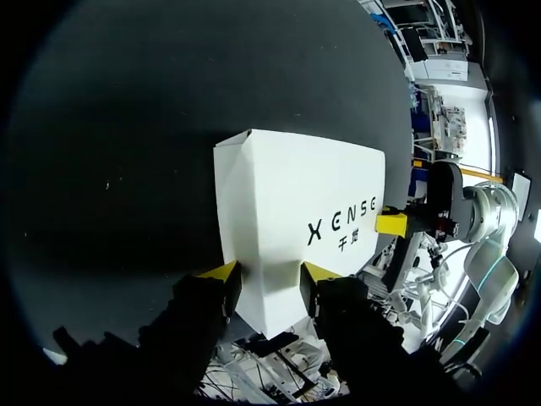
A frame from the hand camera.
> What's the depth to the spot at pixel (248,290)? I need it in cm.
10.8
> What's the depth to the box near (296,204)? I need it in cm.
10.5
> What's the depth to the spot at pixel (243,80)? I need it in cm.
11.0
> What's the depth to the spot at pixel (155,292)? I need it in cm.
9.7
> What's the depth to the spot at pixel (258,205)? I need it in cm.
8.8
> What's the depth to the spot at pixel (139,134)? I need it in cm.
7.9
